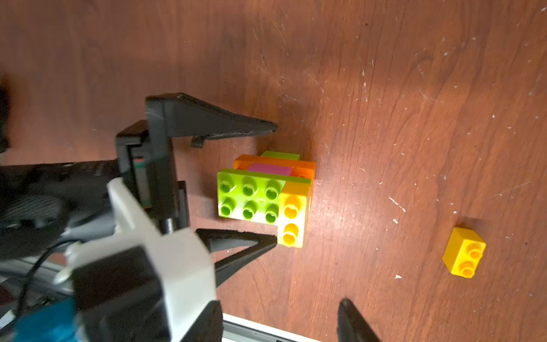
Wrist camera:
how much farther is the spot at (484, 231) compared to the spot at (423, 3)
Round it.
around 3 cm
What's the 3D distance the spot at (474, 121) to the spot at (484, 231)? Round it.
around 9 cm
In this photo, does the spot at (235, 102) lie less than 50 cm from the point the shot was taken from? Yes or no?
yes
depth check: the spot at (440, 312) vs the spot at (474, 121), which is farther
the spot at (440, 312)
